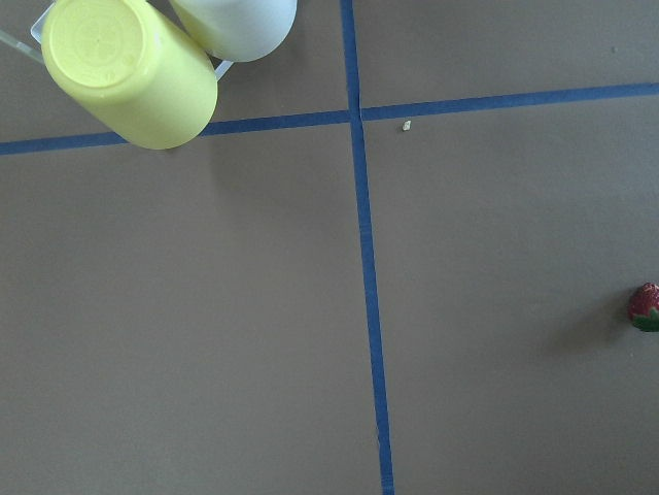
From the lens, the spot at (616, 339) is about 38cm away.
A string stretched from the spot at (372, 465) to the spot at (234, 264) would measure 20cm.
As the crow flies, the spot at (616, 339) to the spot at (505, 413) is 11cm.
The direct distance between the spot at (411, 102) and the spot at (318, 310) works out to 18cm.
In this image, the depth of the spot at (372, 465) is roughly 39cm.
